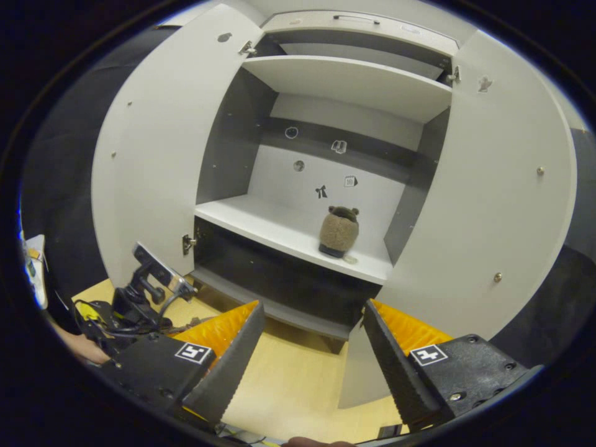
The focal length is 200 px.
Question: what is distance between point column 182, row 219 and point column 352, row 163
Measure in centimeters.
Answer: ~49.8 centimeters

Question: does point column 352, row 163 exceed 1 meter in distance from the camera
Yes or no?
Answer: no

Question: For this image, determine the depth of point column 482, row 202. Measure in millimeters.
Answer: ~129 millimeters

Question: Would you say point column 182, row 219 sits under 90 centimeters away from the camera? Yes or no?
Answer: yes

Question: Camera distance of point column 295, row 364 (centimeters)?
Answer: ~39.9 centimeters

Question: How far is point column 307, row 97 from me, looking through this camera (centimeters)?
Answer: ~54.0 centimeters

